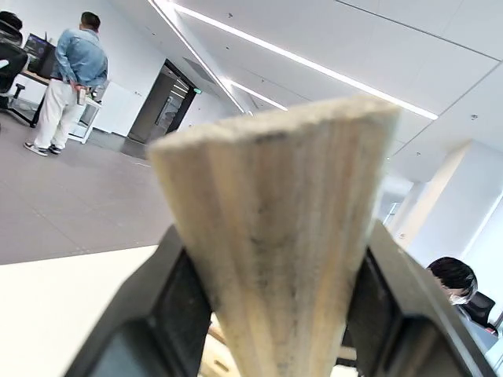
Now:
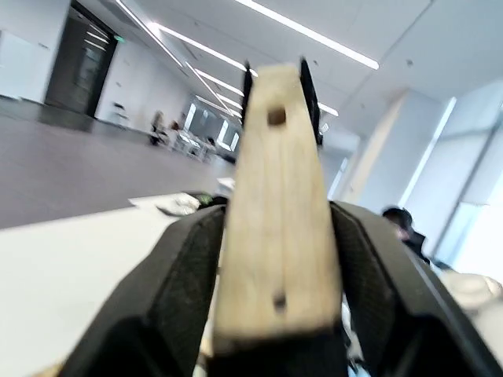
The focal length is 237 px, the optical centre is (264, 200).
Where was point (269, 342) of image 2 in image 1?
on the gripper
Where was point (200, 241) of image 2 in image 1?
on the gripper
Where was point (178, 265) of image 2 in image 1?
on the gripper
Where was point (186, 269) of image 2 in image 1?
on the gripper
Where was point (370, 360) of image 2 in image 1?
on the gripper
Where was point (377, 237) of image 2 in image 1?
on the gripper
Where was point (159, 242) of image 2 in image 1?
on the gripper
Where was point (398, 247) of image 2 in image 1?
on the gripper
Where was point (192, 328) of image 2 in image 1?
on the gripper
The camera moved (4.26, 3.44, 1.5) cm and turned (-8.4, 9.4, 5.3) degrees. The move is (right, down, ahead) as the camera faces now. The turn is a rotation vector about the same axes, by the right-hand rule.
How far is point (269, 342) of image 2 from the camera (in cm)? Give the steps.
Match in image 1: it moves with the camera, so can't triangulate
Depth: about 7.2 cm
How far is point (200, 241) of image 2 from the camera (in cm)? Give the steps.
Match in image 1: it moves with the camera, so can't triangulate
Depth: about 7.5 cm
